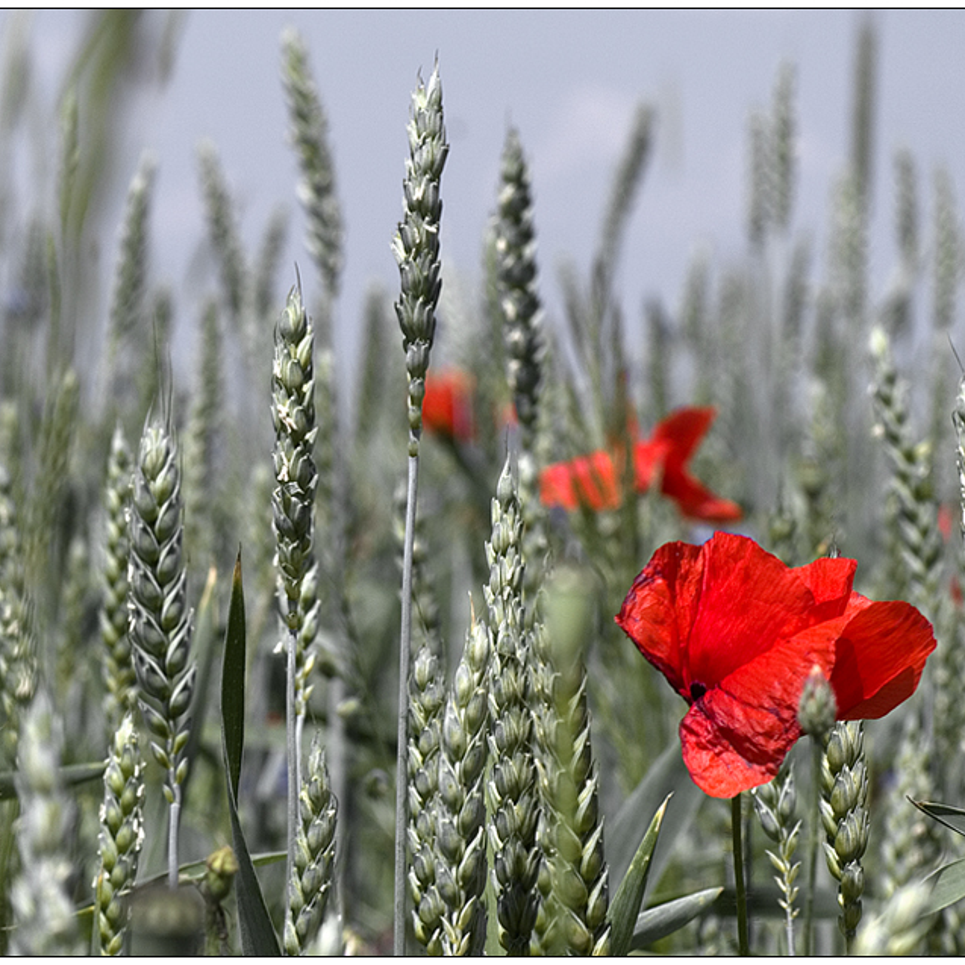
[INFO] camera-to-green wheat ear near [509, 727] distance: 0.368 metres
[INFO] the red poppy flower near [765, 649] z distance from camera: 0.440 metres
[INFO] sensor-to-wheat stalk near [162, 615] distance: 0.400 metres
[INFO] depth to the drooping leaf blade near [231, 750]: 0.415 metres
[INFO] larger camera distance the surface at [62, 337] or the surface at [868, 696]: the surface at [868, 696]
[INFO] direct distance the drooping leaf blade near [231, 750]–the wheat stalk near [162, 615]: 0.039 metres
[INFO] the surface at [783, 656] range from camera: 0.434 metres
